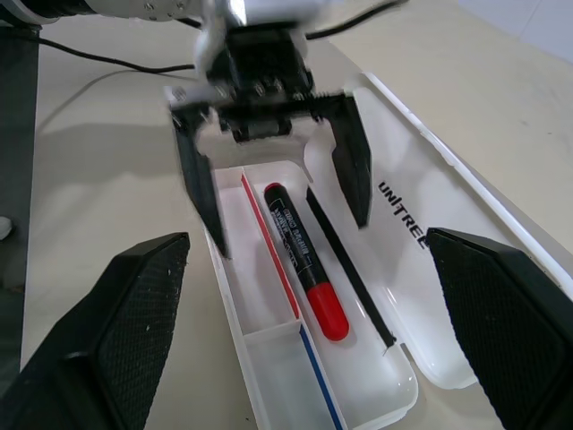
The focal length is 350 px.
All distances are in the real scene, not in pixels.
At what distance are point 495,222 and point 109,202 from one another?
260mm

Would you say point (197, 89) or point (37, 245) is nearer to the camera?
point (197, 89)

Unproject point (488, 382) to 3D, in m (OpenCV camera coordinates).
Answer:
(0.043, 0.035, 0.073)

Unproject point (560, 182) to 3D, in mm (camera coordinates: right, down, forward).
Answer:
(275, -32, 345)

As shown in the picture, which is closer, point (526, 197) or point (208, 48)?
point (208, 48)

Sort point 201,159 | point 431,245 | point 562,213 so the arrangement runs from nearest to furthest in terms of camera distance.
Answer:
point 431,245 < point 201,159 < point 562,213

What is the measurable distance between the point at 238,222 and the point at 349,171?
105mm

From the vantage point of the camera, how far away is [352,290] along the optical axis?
23.9cm

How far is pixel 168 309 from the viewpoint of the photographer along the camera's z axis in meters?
0.086

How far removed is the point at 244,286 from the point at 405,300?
102mm

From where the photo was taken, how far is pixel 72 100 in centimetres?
35.4

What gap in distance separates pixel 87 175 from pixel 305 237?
190 mm

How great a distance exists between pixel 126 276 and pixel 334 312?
16.7cm

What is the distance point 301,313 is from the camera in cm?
21.5

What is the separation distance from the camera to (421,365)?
8.08 inches

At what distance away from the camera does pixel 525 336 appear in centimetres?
6.3

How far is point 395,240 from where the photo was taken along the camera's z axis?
0.225 meters

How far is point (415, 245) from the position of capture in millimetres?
212

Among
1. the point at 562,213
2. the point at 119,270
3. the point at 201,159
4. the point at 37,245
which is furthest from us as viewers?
the point at 562,213

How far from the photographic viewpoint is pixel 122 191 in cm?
28.2

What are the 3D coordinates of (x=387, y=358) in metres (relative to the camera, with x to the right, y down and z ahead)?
(0.063, 0.086, 0.208)

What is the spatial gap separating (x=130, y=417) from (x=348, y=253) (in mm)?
205
